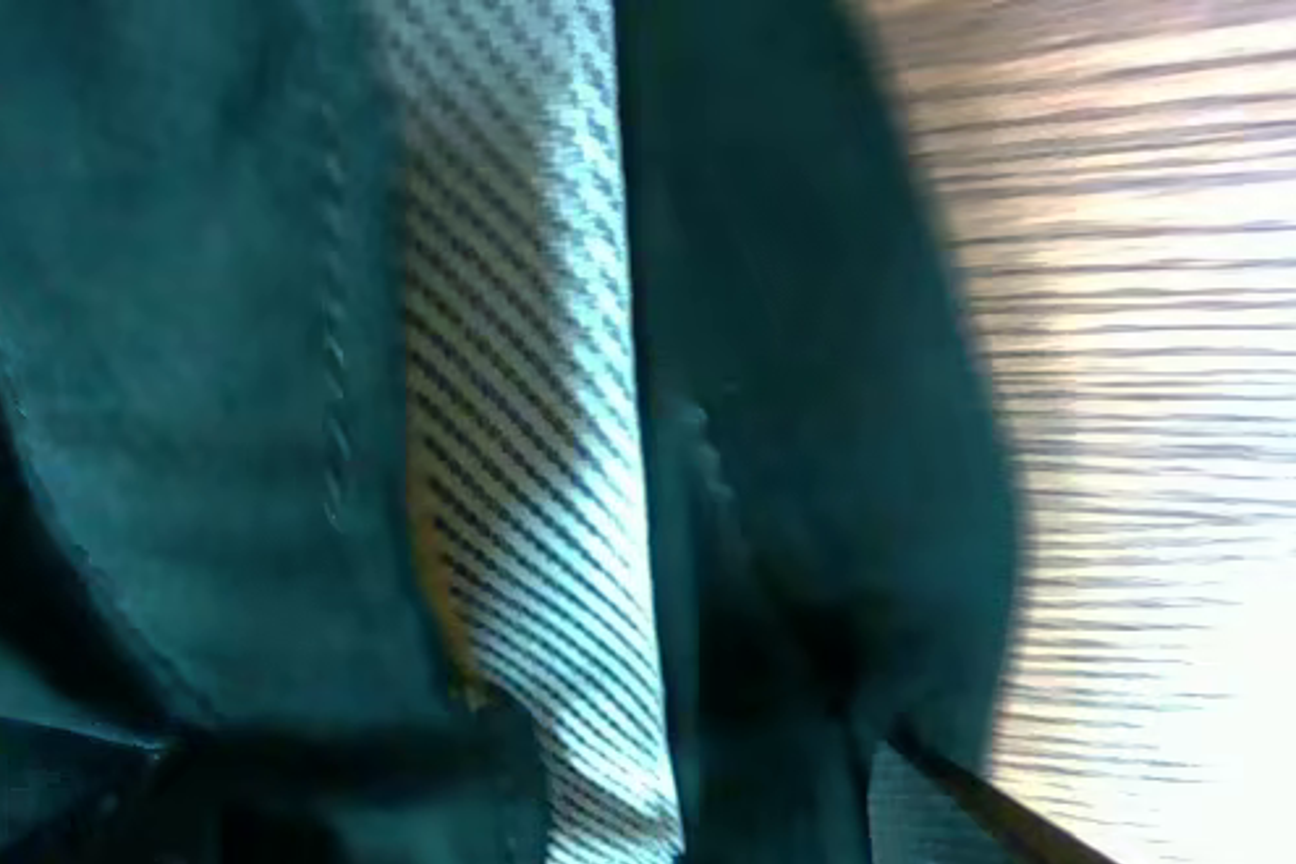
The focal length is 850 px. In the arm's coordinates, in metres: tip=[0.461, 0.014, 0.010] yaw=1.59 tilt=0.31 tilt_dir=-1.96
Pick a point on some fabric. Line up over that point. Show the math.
Fabric: at (501, 66)
Going straight down, the gripper lands at: (575, 755)
Error right in the image ≈ -0.009 m
Error up in the image ≈ 0.074 m
Image right, in the arm's axes = (cos(yaw), sin(yaw)) = (cos(1.59), sin(1.59)) = (-0.019, 1.000)
Image up, in the arm's axes = (-sin(yaw), cos(yaw)) = (-1.000, -0.019)
Move = error right × image right + error up × image up = -0.009 × (-0.019, 1.000) + 0.074 × (-1.000, -0.019) = (-0.074, -0.010) m
Goal = tip + move = (0.461, 0.014) + (-0.074, -0.010) = (0.387, 0.004) m
Length of the move = √((-0.074)² + (-0.010)²) = 0.075 m
Lined up before the move (within 0.02 m)? 0.075 ≥ 0.02, so no
